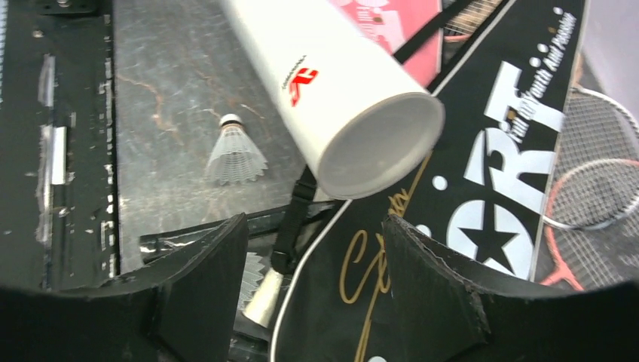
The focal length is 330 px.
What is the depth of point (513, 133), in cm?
39.7
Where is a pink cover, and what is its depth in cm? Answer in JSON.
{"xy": [389, 19], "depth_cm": 43.7}
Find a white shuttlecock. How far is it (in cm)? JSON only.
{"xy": [236, 165], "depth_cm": 35.5}
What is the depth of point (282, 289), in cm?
30.3
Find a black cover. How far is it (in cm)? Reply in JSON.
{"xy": [338, 305], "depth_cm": 30.1}
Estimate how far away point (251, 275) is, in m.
0.346
